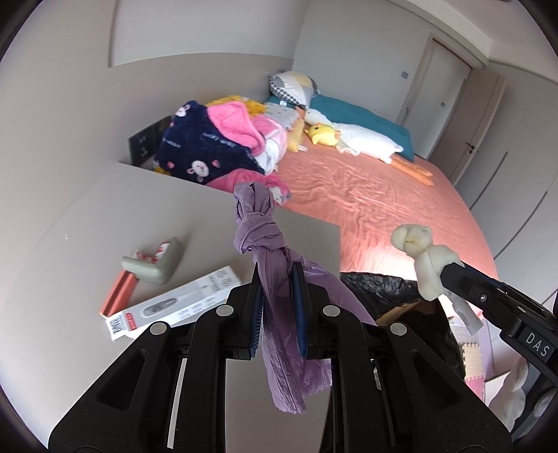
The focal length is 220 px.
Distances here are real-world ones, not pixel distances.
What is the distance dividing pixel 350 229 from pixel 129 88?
2.830ft

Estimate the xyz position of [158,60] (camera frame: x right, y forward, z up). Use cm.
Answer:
(-29.3, 34.4, 39.0)

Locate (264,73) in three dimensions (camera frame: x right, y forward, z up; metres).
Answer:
(-0.112, 1.231, 1.033)

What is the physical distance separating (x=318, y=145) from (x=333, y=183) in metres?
0.416

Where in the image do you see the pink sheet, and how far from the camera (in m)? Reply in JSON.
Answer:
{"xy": [383, 194], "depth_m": 1.093}

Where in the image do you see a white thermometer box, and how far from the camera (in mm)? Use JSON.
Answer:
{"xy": [174, 303], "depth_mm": 196}

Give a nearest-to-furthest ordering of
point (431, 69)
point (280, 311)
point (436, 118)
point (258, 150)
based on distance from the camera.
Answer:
1. point (280, 311)
2. point (258, 150)
3. point (431, 69)
4. point (436, 118)

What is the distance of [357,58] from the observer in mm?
1985

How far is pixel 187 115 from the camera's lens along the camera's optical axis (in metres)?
0.447

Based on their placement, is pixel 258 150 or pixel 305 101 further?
pixel 305 101

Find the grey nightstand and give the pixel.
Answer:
[87,244]

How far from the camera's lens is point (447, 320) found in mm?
354

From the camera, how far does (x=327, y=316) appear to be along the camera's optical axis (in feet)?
0.244

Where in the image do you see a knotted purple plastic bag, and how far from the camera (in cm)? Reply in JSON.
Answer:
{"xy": [259, 223], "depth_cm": 12.6}

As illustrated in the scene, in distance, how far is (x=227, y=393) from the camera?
16.5 cm

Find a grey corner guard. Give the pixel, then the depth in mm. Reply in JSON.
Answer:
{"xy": [153, 261], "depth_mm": 227}

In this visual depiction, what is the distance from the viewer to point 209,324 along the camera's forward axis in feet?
0.227

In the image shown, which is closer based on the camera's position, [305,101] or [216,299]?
[216,299]

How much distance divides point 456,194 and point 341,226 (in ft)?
4.960

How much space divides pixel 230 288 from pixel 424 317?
514 mm

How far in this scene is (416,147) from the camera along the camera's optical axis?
135.90 inches

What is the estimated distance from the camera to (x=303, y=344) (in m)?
0.068

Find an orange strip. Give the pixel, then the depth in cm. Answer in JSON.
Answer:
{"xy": [116, 292], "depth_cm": 18.6}
